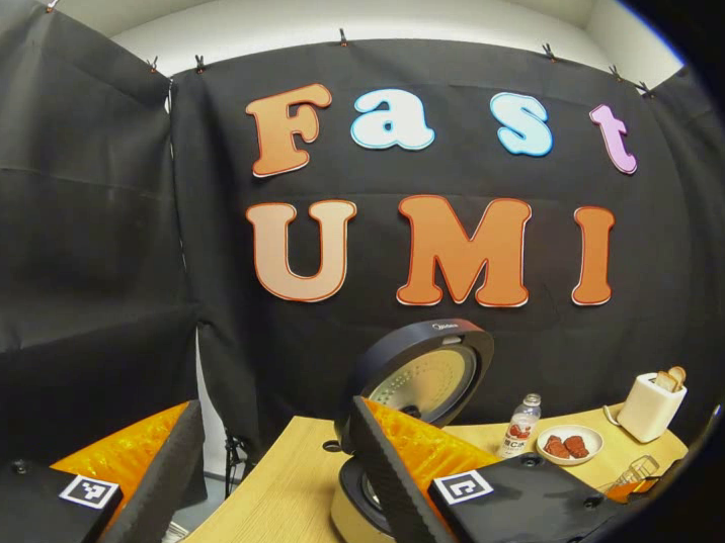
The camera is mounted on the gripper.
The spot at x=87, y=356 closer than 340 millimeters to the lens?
No
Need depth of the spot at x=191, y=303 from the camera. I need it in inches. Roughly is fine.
Its depth is about 37 inches.
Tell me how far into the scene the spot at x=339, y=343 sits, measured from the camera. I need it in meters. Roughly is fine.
That's 0.88 meters.
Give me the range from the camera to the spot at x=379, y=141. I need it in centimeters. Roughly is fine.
It's 84 centimeters away.
